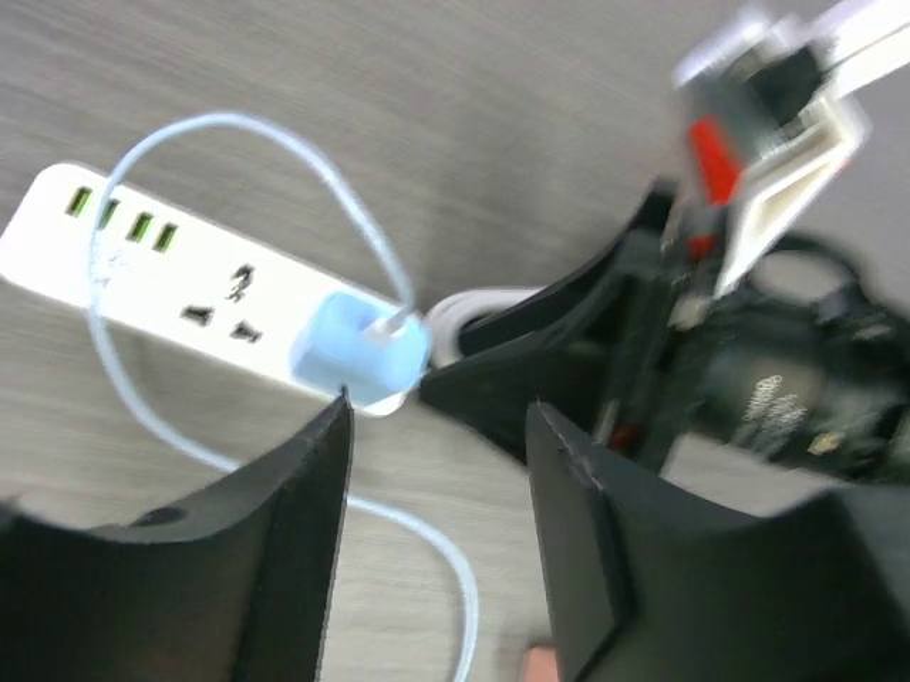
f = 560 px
The plug seen at (346, 348) is the target. Which way does the socket seen at (185, 280) have to move in the image to reach it, right or left?
Answer: right
Would the gripper's fingertips be short of the socket seen at (185, 280) after a 20 cm push forward? (yes/no)
Answer: no
